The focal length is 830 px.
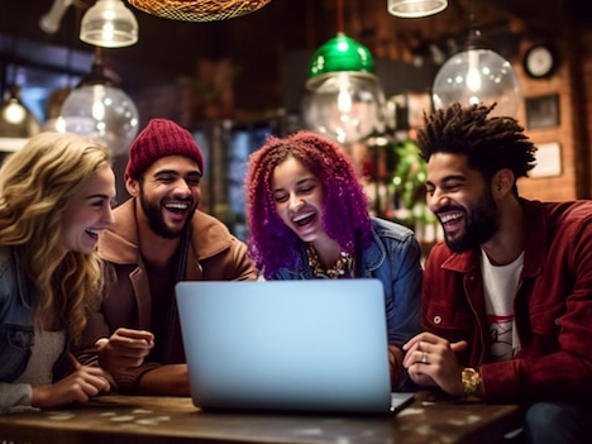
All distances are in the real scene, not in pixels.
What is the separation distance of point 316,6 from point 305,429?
665cm

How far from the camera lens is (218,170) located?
23.7 ft

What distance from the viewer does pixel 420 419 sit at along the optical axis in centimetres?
139

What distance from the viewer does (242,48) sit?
24.8 ft

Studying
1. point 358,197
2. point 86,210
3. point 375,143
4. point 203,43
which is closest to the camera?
point 86,210

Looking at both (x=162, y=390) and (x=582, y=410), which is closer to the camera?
(x=582, y=410)

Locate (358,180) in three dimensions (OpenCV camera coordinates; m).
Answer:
(0.18, -0.12, 2.41)

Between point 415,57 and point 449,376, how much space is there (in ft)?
17.4

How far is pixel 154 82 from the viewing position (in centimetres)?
753

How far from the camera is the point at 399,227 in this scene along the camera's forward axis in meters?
2.32

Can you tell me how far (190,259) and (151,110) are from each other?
5328 mm

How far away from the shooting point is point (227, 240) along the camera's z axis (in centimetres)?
258

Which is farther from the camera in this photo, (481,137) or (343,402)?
(481,137)

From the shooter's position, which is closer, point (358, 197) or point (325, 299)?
point (325, 299)

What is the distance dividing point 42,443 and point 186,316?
337mm

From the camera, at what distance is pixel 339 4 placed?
157 inches

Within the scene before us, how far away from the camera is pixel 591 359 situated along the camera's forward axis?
1.62m

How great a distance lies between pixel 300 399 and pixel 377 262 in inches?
32.7

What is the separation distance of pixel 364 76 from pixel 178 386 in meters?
2.26

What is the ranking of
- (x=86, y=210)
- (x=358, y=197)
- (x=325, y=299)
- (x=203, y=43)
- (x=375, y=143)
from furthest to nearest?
1. (x=203, y=43)
2. (x=375, y=143)
3. (x=358, y=197)
4. (x=86, y=210)
5. (x=325, y=299)

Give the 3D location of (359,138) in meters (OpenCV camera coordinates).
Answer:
(0.34, -0.45, 4.43)

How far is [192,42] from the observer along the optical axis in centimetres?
753

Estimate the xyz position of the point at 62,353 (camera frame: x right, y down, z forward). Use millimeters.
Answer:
(-537, 303, 1902)
